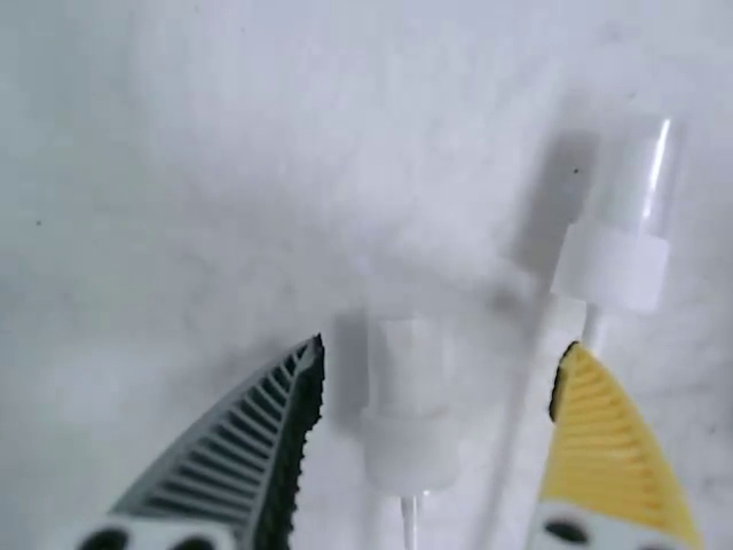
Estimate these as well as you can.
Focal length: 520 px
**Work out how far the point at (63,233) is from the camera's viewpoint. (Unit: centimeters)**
That's 13.1 cm.

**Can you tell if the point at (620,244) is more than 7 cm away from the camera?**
yes

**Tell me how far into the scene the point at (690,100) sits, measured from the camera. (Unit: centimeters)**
12.7 cm, roughly.

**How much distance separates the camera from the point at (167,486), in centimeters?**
That's 8.3 cm.

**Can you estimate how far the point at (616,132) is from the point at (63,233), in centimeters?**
Around 14.0 cm, point to point.

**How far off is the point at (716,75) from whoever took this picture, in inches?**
That's 5.0 in.

